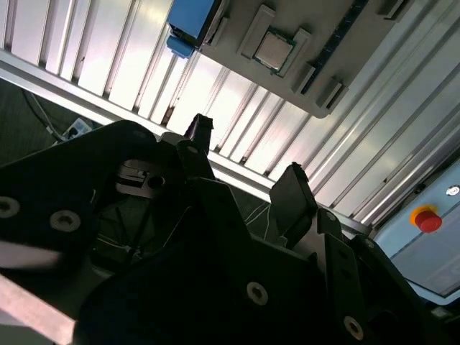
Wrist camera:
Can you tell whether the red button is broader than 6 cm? no
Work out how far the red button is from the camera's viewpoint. 37.7 cm
